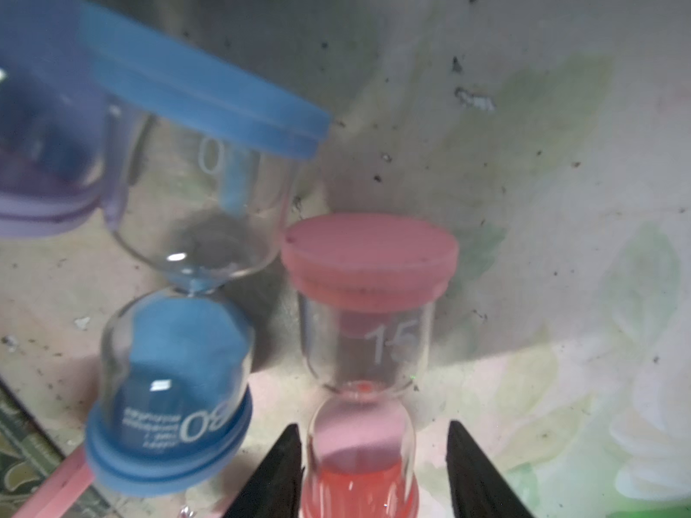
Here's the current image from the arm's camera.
Q: Tell me how far into the scene the blue hourglass located at (178, 359) sits, measured from the camera. Answer in a sentence.
A: Judging by eye, the blue hourglass located at (178, 359) is 0.082 meters from the camera.
Q: Report the depth value at the spot at pixel (140, 391). Answer in a sentence.
A: Relative to the camera, the spot at pixel (140, 391) sits at a depth of 0.078 meters.
Q: Looking at this photo, what's the depth of the spot at pixel (291, 51)? Answer in a sentence.
A: The camera sees the spot at pixel (291, 51) at a depth of 0.080 meters.
